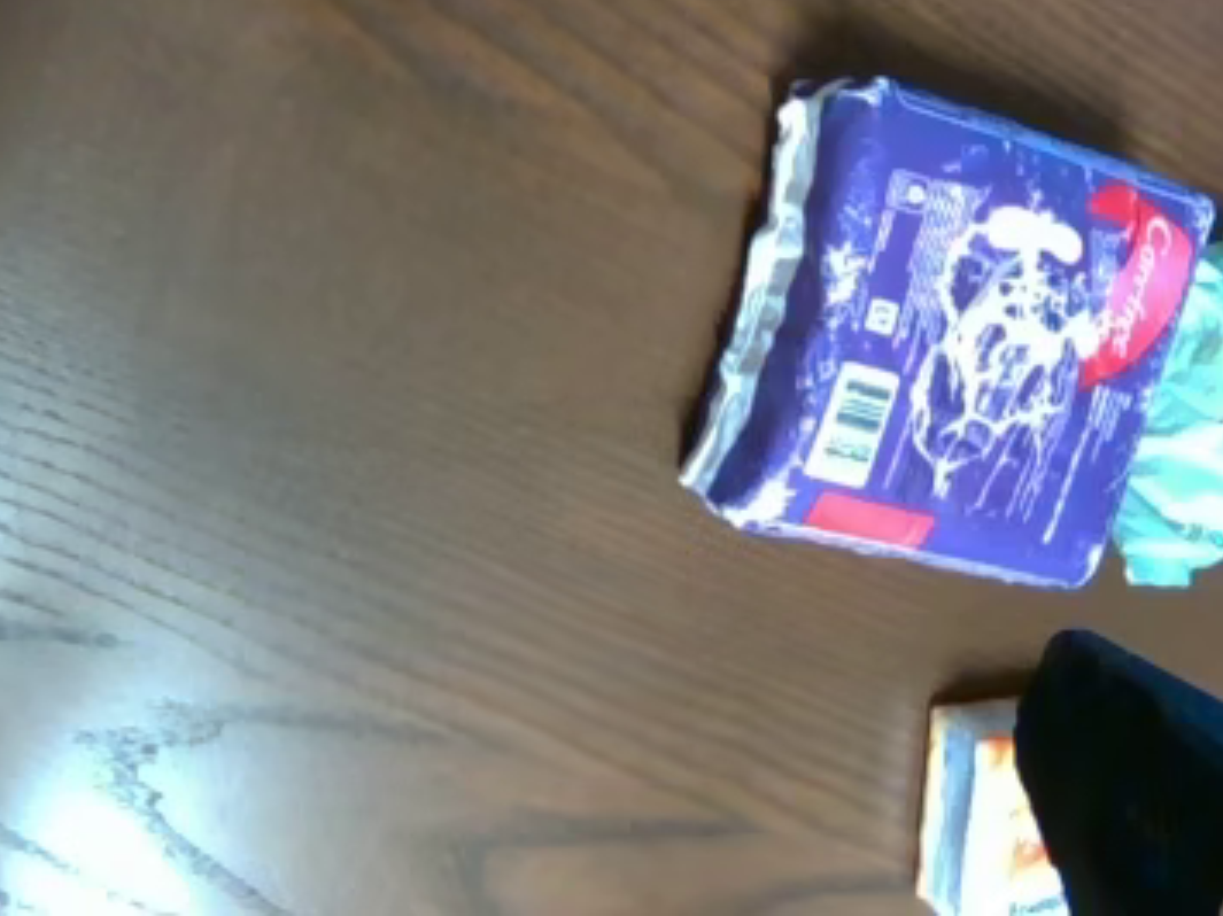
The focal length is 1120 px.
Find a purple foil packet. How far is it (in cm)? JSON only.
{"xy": [966, 280], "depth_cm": 30.2}
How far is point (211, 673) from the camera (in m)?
0.331
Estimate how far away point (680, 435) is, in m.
0.354
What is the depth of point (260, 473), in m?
0.326
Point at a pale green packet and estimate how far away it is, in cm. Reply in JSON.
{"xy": [1210, 466], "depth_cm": 34.9}
